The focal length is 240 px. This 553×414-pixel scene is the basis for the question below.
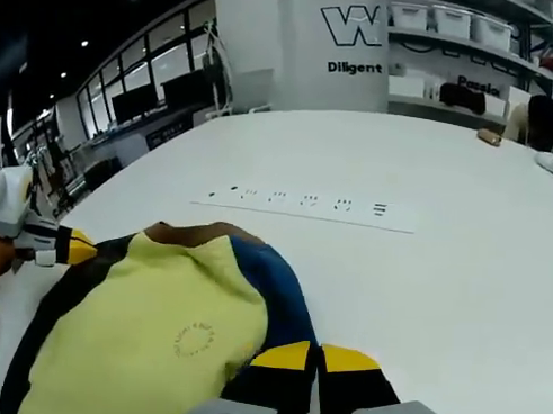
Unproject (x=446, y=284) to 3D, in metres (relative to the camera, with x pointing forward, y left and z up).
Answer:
(0.151, -0.138, -0.060)

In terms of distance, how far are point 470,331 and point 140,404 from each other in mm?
227

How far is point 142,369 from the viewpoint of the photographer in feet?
0.345

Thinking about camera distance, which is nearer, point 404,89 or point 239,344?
point 239,344

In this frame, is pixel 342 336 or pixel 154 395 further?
pixel 342 336

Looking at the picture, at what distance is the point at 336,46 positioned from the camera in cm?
188.2

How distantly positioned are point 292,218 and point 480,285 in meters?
0.202

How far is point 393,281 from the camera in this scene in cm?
16.6

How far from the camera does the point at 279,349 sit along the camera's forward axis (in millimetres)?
89

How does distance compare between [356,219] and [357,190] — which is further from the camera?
[357,190]

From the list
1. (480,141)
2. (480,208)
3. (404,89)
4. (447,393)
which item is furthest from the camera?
(404,89)

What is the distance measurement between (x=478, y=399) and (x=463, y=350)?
4.0 centimetres

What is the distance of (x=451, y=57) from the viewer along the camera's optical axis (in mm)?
1430

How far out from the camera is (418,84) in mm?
1328

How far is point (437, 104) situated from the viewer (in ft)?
4.272

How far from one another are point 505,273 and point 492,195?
0.563 ft

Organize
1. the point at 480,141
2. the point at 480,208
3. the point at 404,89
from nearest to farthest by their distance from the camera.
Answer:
the point at 480,208
the point at 480,141
the point at 404,89

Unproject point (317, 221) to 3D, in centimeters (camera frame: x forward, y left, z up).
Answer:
(24.8, -4.3, -1.5)

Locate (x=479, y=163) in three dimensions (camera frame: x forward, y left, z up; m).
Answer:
(0.333, -0.385, 0.101)

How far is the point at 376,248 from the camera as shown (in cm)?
20.1

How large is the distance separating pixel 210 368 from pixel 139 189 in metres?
0.430

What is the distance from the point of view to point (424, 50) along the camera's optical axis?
5.003 ft

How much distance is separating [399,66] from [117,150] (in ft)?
8.570
